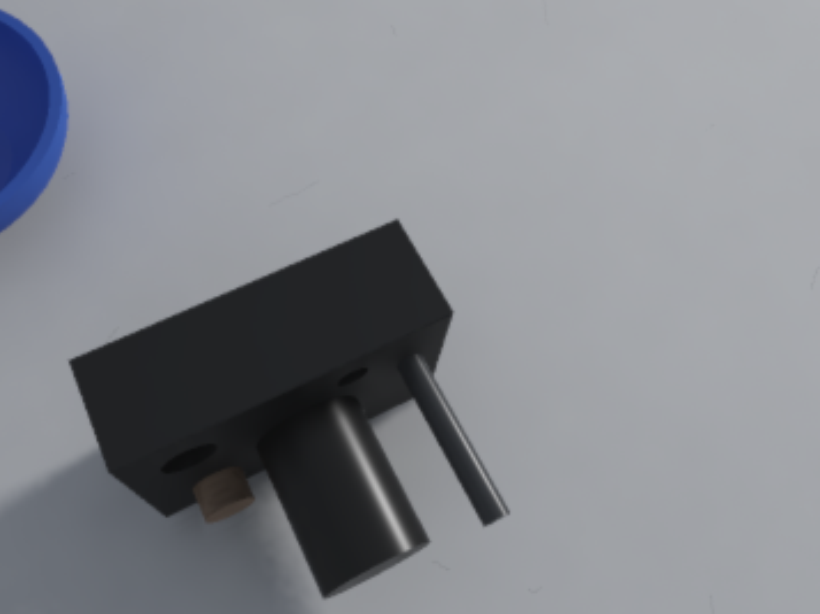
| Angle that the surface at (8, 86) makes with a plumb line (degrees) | 52 deg |
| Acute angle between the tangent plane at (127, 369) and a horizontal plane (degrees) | 0 deg |
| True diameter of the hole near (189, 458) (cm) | 1.8 cm |
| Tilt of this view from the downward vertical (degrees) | 24 deg |
